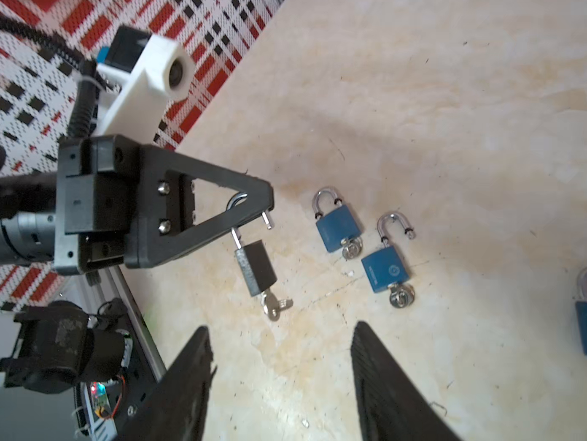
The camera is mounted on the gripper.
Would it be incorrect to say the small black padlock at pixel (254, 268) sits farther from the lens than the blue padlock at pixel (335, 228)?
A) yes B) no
A
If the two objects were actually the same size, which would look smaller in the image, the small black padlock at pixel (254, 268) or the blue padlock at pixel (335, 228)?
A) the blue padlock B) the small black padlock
A
